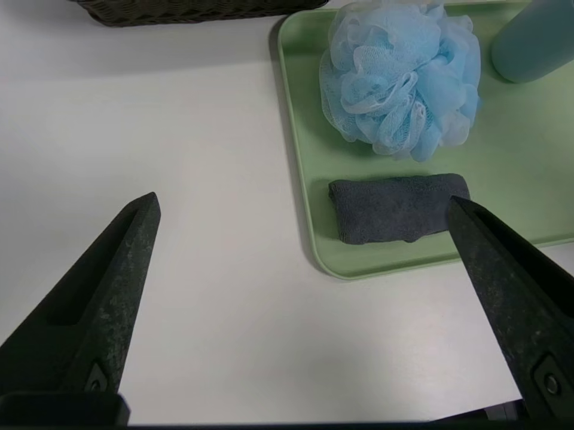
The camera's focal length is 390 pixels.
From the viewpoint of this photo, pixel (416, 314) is 0.370 m away.
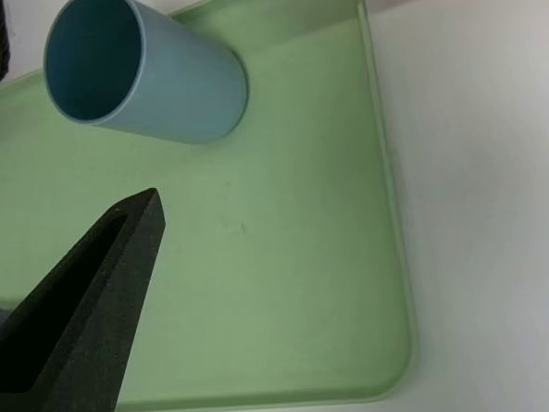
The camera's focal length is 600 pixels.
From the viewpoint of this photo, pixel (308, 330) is 0.370 m away.
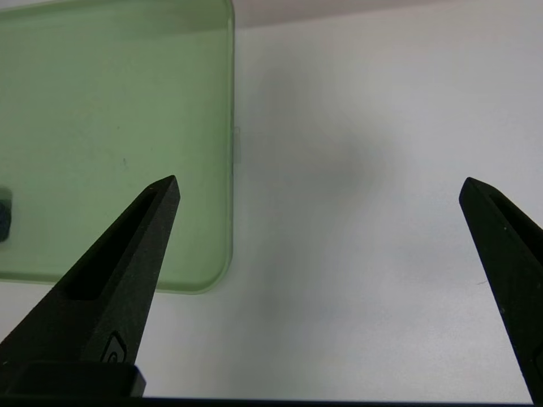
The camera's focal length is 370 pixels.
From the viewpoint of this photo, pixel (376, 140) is 0.283 m away.
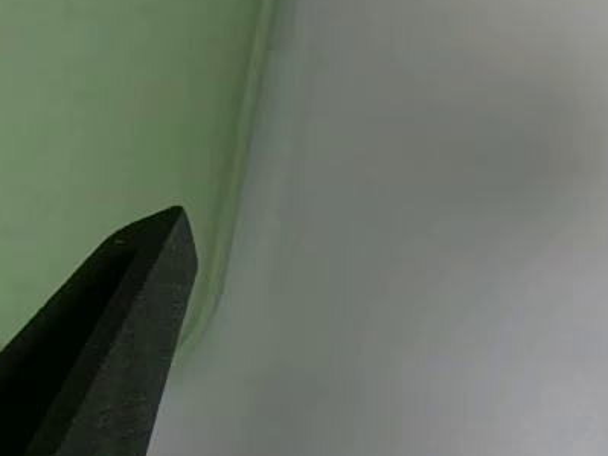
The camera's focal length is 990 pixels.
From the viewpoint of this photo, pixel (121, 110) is 0.316 m away.
